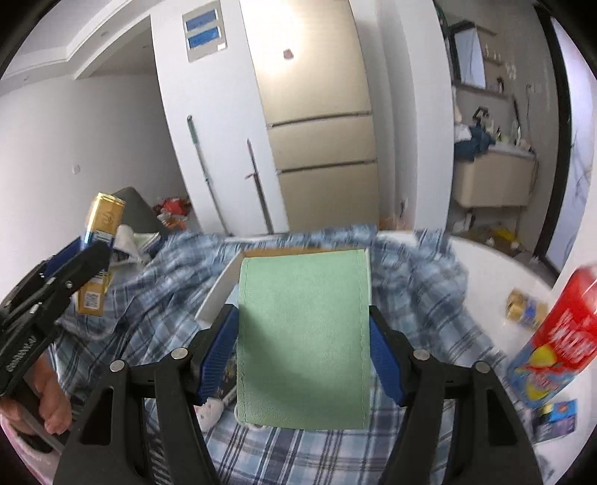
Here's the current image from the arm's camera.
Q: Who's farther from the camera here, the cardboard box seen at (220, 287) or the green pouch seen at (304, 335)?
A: the cardboard box
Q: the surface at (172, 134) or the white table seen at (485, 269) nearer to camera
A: the white table seen at (485, 269)
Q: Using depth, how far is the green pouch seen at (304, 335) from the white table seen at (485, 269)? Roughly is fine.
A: 42 cm
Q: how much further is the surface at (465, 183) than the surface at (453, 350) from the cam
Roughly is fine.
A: 89 cm
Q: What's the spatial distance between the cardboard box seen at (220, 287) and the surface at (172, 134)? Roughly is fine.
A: 175 cm
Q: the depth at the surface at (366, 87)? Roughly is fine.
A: 83 cm
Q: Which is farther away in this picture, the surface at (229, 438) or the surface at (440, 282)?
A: the surface at (440, 282)
